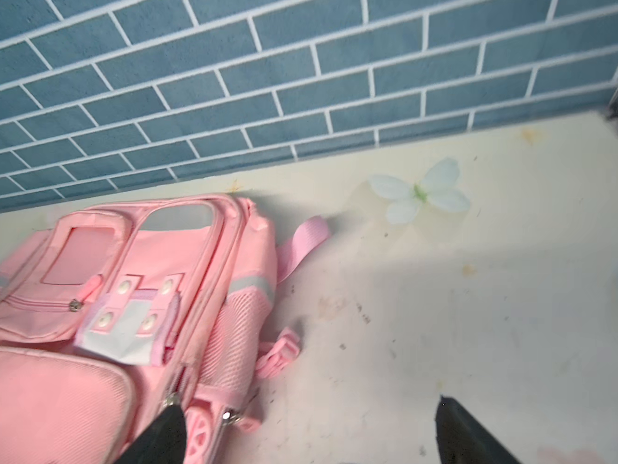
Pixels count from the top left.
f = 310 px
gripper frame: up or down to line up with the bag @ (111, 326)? Down
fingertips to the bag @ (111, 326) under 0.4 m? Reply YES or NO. YES
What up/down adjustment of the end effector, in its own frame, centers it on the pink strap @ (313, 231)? Down 0.048 m
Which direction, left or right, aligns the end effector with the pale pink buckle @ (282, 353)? Left
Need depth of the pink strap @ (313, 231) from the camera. 0.312 m
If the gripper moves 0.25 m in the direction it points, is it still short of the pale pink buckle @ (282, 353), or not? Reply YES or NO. NO
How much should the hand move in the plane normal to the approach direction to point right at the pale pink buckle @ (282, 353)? Left 0.019 m, down 0.117 m
